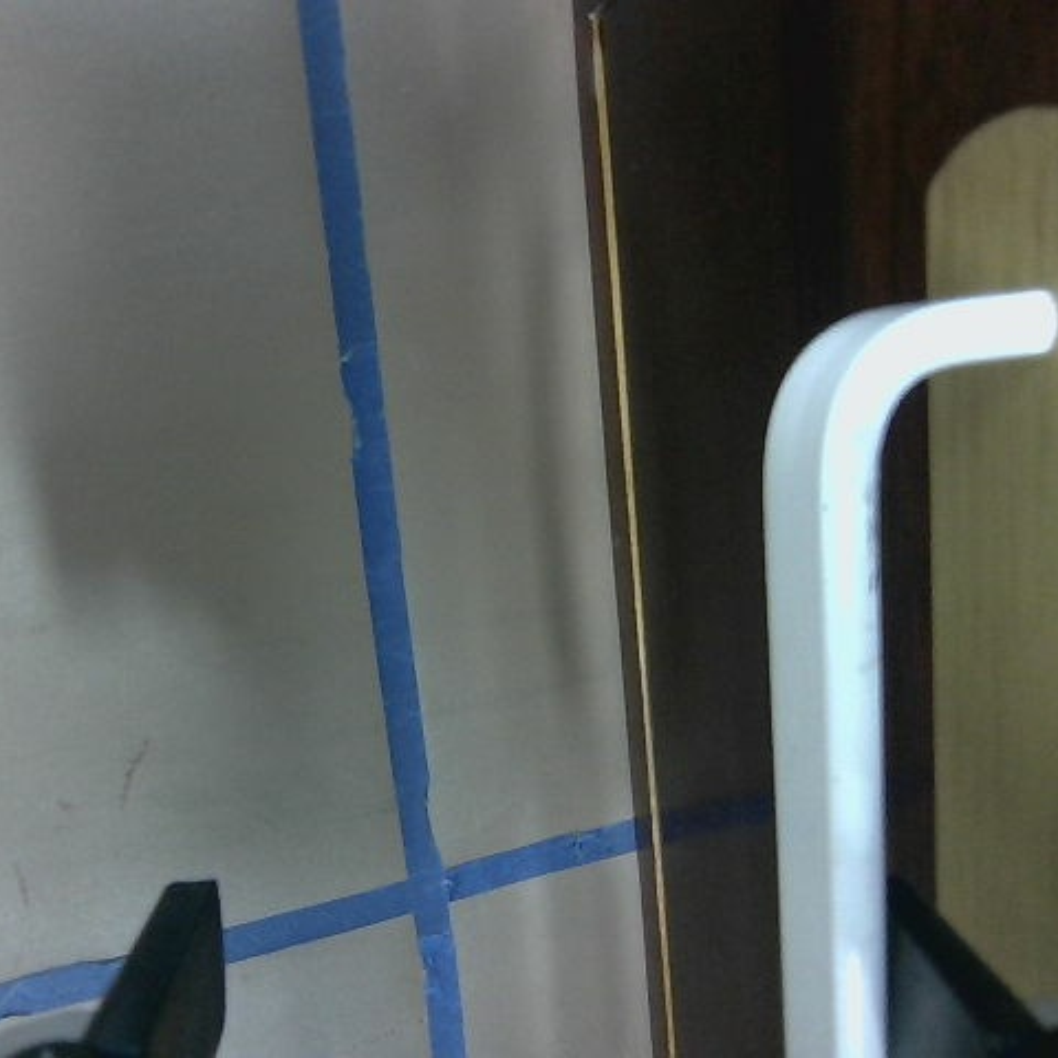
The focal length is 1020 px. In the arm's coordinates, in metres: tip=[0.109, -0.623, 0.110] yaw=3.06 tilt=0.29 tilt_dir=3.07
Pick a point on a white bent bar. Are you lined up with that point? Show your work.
White bent bar: at (849, 380)
Where the gripper would land: (371, 705)
Gap right in the picture ≈ 0.026 m
Gap up in the picture ≈ 0.079 m
Picture right, in the arm's axes = (cos(yaw), sin(yaw)) = (cos(3.06), sin(3.06)) = (-0.997, 0.082)
Picture up, in the arm's axes = (-sin(yaw), cos(yaw)) = (-0.082, -0.997)
Move = gap right × picture right + gap up × picture up = 0.026 × (-0.997, 0.082) + 0.079 × (-0.082, -0.997) = (-0.032, -0.077) m
Goal = tip + move = (0.109, -0.623) + (-0.032, -0.077) = (0.077, -0.700) m
Distance to move = √((-0.032)² + (-0.077)²) = 0.083 m
Lined up (within 0.02 m)? 0.083 ≥ 0.02, so no
